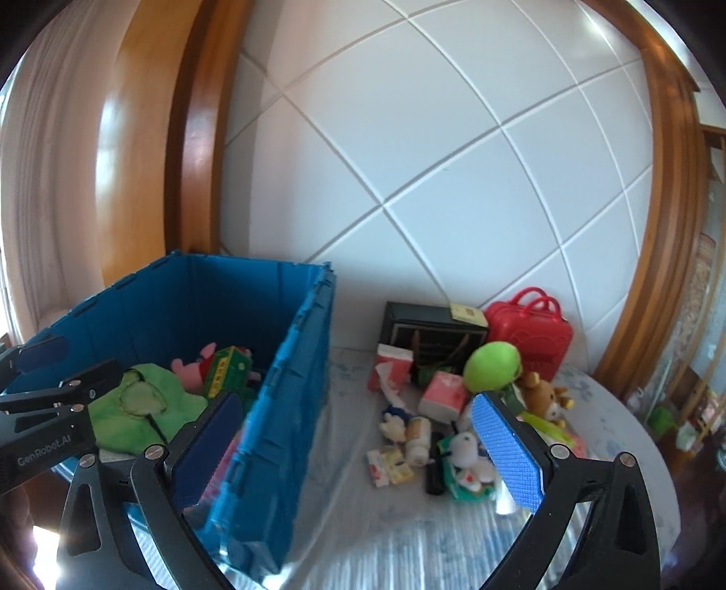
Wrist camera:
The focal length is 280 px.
1. How far off is the spot at 357,233 from whoever took this picture? I need it in cm. A rough figure will do.
Looks like 72 cm.
2. How far do you reckon the pale patterned table at 409,536 is from the spot at 528,487? I need it in cm. A rough figure will do.
43 cm
3. Where in the image do you see a black box, and how far from the camera (in cm)?
431,336, 69 cm
4. Compute the norm of the vector from the spot at 308,317 to the spot at 342,440. I need it in cm. A rough figure will do.
Close to 30 cm.
